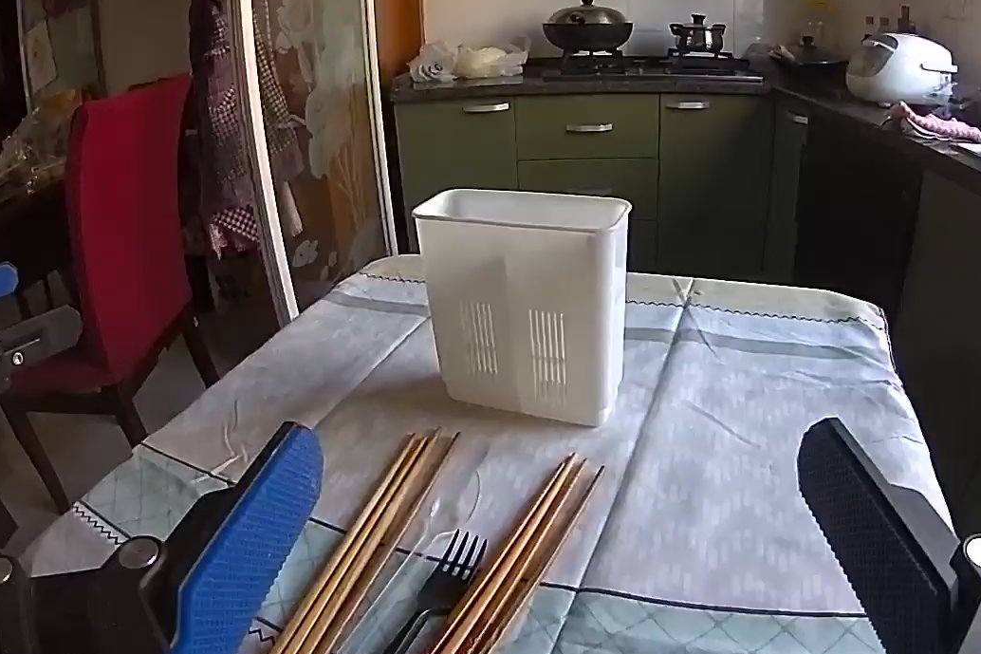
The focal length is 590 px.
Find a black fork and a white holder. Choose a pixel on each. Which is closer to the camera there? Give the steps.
Black fork: pixel (405, 639), depth ~ 25.8 cm
White holder: pixel (523, 302), depth ~ 39.3 cm
Compare the depths: 25.8 < 39.3
Closer: black fork
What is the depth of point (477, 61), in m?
1.97
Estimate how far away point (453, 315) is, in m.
0.42
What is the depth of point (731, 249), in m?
2.05
